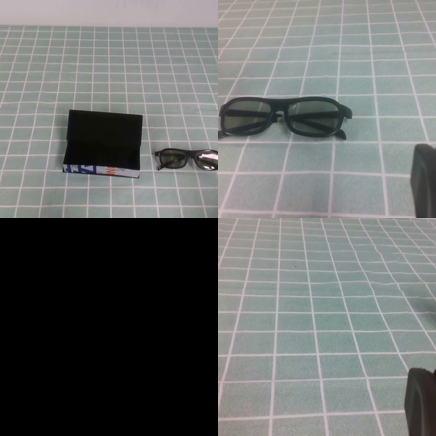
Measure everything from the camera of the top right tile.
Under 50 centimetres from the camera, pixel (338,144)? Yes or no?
yes
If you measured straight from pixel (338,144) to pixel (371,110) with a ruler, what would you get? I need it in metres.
0.08 metres
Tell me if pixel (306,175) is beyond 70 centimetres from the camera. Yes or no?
no
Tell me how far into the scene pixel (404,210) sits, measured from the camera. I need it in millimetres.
256 millimetres
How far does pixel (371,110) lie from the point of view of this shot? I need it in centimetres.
38 centimetres
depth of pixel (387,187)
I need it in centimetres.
28 centimetres
